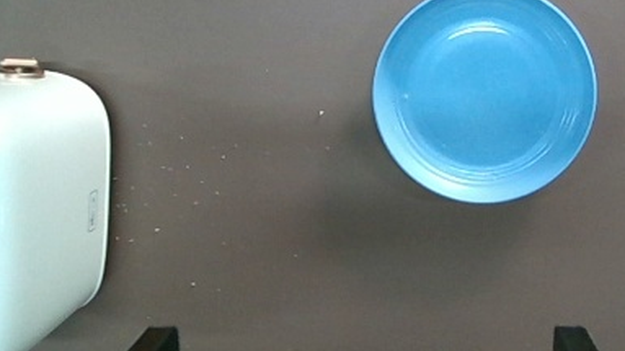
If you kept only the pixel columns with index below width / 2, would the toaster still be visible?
yes
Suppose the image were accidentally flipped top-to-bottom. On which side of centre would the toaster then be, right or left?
left
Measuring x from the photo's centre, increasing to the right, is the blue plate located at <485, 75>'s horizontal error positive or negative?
positive
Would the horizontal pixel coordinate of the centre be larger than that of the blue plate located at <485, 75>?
no
